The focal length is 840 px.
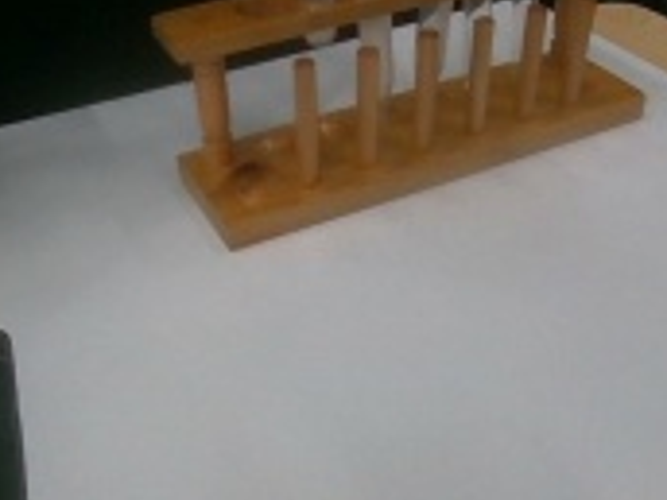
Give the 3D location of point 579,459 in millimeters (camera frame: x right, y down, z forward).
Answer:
(83, 70, 277)

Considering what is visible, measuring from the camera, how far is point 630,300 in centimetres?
34.0

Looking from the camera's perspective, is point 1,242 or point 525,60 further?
point 525,60

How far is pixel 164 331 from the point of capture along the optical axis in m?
0.336

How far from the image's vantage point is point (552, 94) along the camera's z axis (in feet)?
1.468

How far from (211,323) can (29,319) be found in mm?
76

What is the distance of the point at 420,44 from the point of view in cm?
38.0

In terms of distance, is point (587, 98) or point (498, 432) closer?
point (498, 432)

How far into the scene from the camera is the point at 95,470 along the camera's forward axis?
0.921ft

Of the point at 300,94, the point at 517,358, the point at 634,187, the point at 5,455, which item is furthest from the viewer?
the point at 634,187

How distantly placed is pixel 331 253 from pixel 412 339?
65 mm

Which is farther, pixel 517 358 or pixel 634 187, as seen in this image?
pixel 634 187

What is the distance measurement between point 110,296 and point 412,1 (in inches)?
7.37

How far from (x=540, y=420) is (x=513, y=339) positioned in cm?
4.2

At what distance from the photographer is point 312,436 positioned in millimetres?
290

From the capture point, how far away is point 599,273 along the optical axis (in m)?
0.355

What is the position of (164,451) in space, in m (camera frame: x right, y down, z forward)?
(-0.058, 0.070, 0.287)

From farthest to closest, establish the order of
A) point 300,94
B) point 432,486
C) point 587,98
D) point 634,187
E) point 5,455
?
1. point 587,98
2. point 634,187
3. point 300,94
4. point 432,486
5. point 5,455

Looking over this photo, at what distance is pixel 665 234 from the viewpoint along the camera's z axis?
37.4 centimetres

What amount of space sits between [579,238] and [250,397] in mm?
167

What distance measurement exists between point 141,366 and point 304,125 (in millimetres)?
128

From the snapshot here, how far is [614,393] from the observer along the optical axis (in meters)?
0.301

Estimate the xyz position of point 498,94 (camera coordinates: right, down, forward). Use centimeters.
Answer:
(8.7, -8.1, 44.9)
